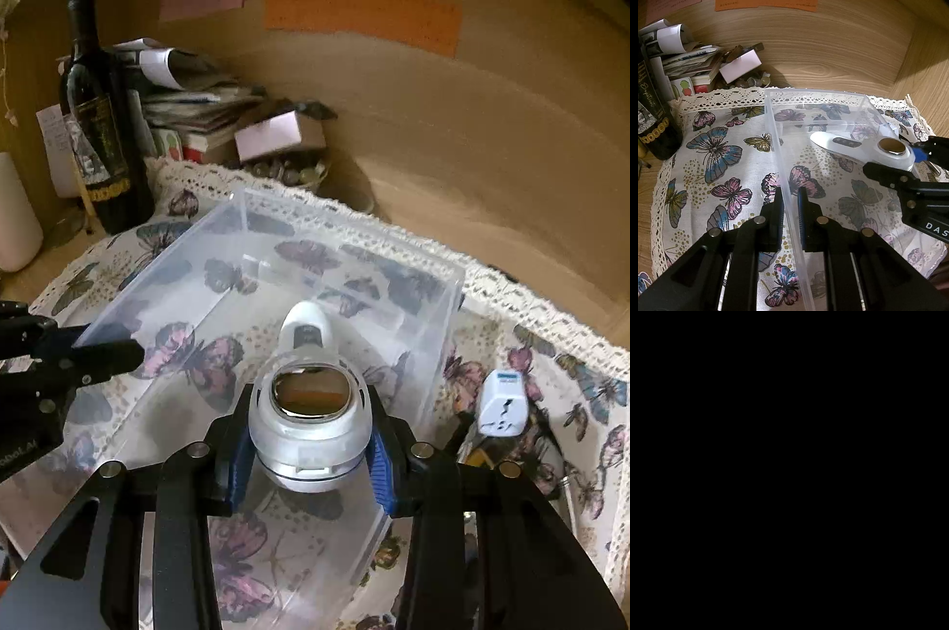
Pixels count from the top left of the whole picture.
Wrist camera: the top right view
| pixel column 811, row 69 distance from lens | 0.312 meters |
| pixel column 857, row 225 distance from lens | 0.157 meters |
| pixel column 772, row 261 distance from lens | 0.121 meters |
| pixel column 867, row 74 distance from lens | 0.341 meters |
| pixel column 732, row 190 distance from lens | 0.162 meters |
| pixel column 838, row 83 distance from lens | 0.357 meters |
